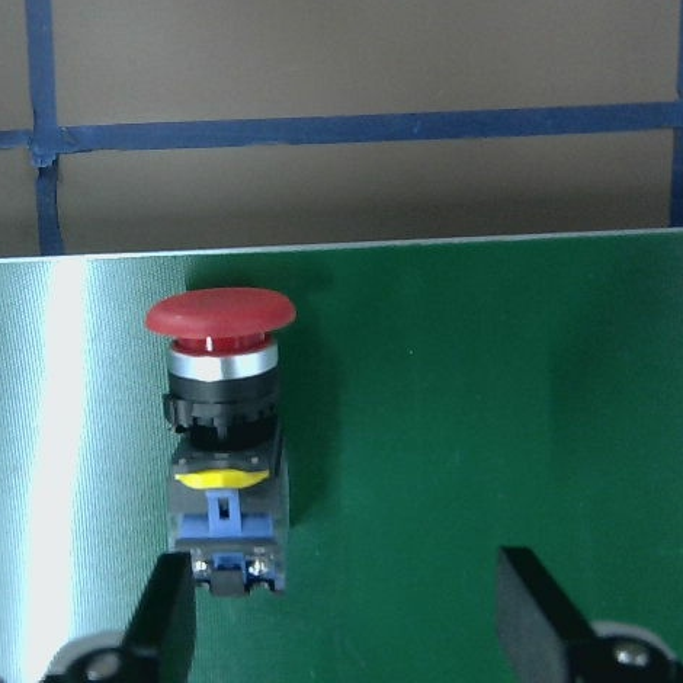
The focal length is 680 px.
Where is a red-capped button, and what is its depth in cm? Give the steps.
Location: (220, 320)
Endpoints: (146, 320), (292, 320)
Size in the image = 292 - 146 = 146 px
Actual size ≈ 4.0 cm
Distance = focal length * actual size / size in the image = 680 * 4.0 / 146 = 18.6 cm
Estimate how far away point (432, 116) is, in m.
0.256
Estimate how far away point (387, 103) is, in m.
0.257
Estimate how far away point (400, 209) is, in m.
0.262
